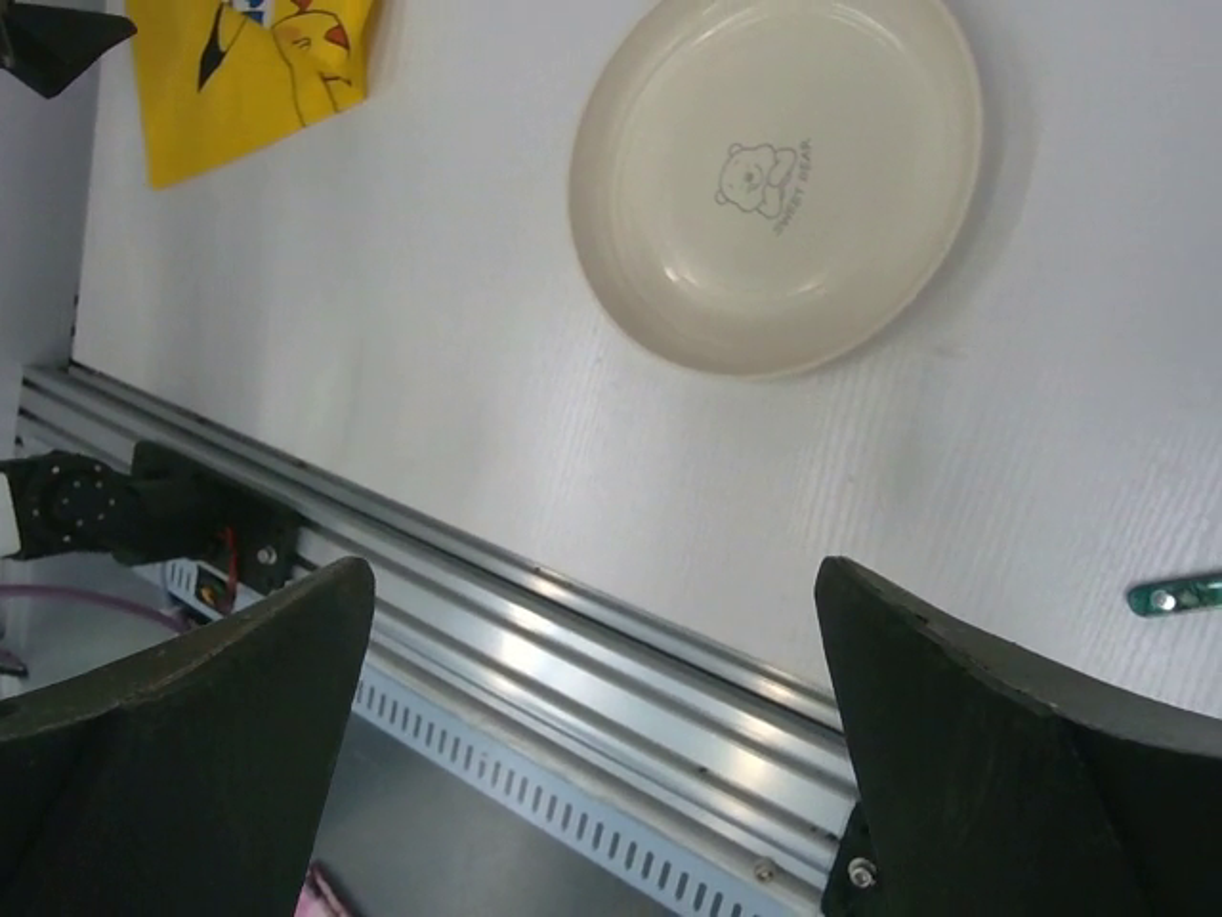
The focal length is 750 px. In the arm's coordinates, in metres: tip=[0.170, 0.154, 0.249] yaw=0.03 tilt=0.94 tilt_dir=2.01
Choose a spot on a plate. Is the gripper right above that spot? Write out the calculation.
Plate: at (774, 172)
Where the gripper would land: (836, 493)
Error right in the image ≈ -0.030 m
Error up in the image ≈ 0.156 m
Image right, in the arm's axes = (cos(yaw), sin(yaw)) = (cos(0.03), sin(0.03)) = (1.000, 0.030)
Image up, in the arm's axes = (-sin(yaw), cos(yaw)) = (-0.030, 1.000)
Move = error right * image right + error up * image up = -0.030 * (1.000, 0.030) + 0.156 * (-0.030, 1.000) = (-0.035, 0.155) m
Goal = tip + move = (0.170, 0.154) + (-0.035, 0.155) = (0.135, 0.309) m
Distance to move = sqrt((-0.035)^2 + 0.155^2) = 0.159 m
Lined up (within 0.02 m)? 0.159 >= 0.02, so no
